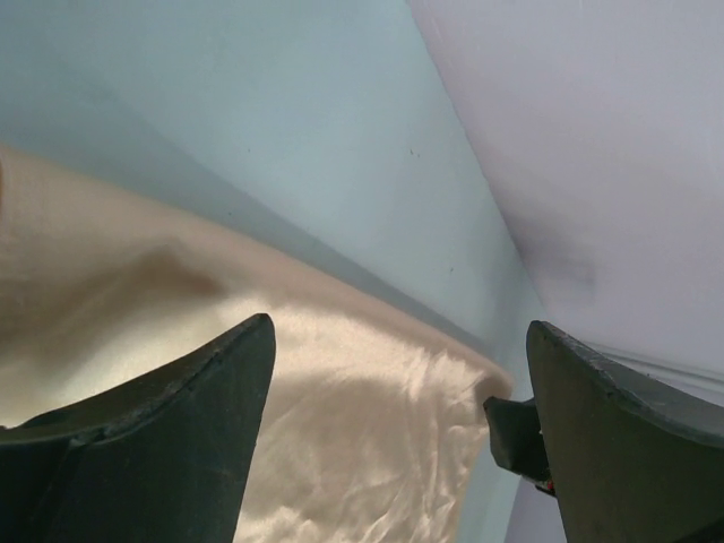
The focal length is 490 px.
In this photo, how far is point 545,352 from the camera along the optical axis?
12.5 centimetres

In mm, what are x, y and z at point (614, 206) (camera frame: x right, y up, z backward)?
(204, 53, -375)

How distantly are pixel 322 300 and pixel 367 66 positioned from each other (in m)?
0.112

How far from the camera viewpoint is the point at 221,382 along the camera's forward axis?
0.108 m

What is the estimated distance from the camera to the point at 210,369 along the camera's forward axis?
104 mm

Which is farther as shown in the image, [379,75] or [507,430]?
[507,430]

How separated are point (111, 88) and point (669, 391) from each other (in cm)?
15.2

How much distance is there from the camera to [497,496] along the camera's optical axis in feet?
2.225

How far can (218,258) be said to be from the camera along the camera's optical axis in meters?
0.167

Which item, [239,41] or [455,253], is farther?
[455,253]

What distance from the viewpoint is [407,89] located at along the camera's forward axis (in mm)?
266

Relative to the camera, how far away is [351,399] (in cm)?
27.1

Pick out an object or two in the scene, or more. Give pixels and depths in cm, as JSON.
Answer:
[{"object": "napkin", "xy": [353, 419], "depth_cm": 27.8}]

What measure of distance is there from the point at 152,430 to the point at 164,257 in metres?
0.077

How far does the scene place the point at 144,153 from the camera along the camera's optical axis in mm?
147

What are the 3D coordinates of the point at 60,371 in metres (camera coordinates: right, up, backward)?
(-0.079, -0.026, -0.134)

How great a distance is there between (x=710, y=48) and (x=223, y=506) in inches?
10.76

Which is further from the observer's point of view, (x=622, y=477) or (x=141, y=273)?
(x=141, y=273)
